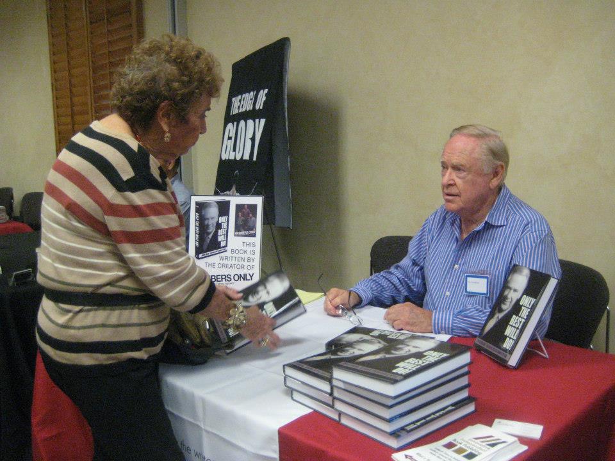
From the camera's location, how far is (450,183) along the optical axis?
1.91 metres

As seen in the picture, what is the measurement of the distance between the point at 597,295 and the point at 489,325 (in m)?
0.76

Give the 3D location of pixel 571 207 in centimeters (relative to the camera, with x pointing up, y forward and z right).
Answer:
(11, 240, 126)

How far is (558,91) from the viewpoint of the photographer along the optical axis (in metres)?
2.38

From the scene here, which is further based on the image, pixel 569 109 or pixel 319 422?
pixel 569 109

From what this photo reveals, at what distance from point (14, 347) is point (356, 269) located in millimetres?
2033

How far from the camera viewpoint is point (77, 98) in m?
5.70

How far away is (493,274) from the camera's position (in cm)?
176

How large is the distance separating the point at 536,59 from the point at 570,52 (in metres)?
0.15

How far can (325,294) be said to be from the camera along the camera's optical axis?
6.91 feet

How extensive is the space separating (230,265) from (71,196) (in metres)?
1.26

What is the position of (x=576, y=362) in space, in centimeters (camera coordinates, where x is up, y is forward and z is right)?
(-37, 139, 75)

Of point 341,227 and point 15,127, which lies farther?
point 15,127

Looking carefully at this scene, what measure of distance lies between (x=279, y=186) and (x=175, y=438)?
83.3 inches

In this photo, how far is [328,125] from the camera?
3.40 m

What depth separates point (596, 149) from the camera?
2.29 meters

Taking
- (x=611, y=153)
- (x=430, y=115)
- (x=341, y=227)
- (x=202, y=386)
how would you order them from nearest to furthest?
1. (x=202, y=386)
2. (x=611, y=153)
3. (x=430, y=115)
4. (x=341, y=227)

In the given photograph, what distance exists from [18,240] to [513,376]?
116 inches

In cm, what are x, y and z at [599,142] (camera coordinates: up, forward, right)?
(40, 227, 133)

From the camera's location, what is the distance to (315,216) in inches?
142

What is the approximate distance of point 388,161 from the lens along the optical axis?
3.10 metres

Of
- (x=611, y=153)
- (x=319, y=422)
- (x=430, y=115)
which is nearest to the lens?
(x=319, y=422)
